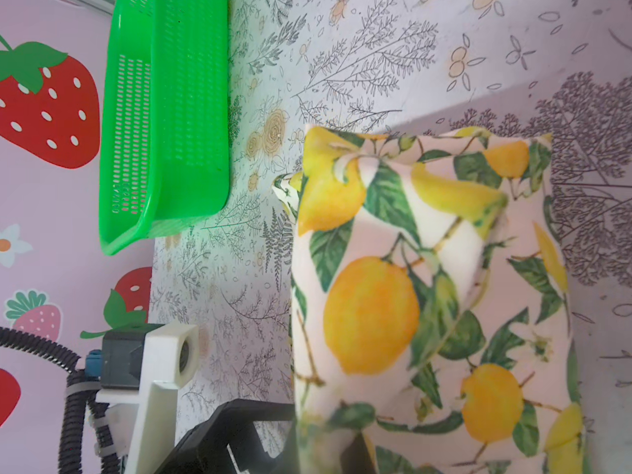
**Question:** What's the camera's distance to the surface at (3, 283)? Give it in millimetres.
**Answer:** roughly 563 mm

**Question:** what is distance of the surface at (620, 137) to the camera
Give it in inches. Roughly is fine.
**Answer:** roughly 6 in

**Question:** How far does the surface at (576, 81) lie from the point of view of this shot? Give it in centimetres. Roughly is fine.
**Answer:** roughly 16 cm

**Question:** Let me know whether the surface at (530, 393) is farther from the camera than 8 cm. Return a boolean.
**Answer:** true

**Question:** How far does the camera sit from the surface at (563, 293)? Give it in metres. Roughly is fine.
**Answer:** roughly 0.14 m

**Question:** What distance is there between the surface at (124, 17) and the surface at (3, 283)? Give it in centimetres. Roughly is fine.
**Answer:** roughly 44 cm

